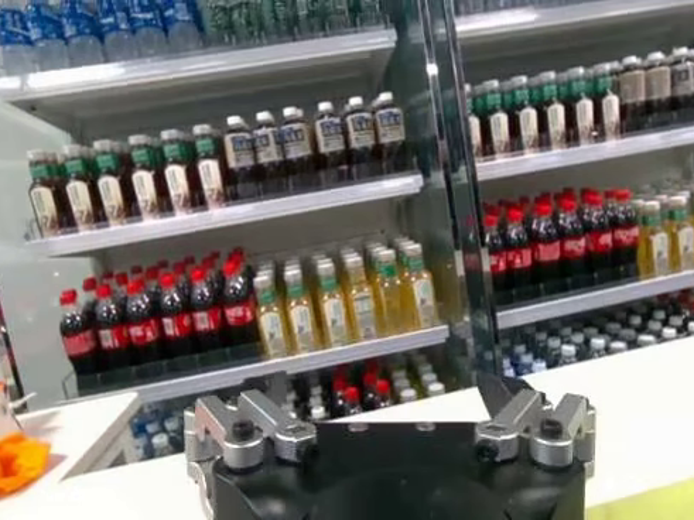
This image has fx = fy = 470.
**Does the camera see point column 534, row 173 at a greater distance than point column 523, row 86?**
Yes

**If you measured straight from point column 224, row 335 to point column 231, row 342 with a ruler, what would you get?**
0.024 metres

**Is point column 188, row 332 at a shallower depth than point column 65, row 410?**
No

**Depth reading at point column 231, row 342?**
1.071 metres

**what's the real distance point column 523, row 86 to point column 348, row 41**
0.437 metres

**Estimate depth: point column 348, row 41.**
1.057 metres

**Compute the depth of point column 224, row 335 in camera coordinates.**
1.065 metres

